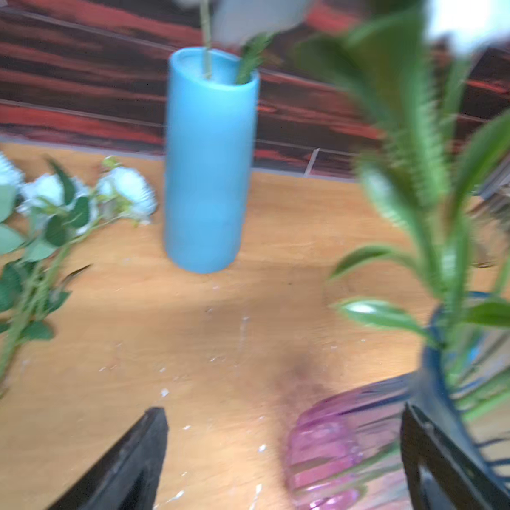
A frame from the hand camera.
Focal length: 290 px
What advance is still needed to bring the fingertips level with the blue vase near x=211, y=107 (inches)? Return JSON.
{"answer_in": 7.6}
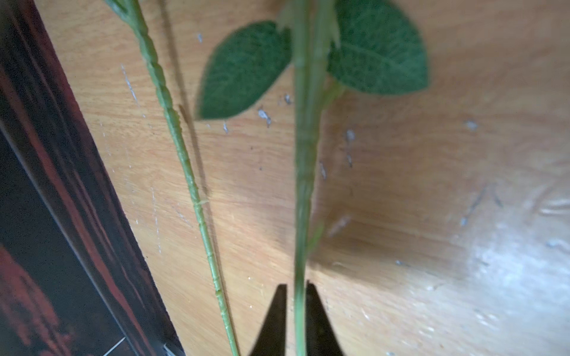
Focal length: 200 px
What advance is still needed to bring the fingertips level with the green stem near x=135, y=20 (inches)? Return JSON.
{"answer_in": 1.8}
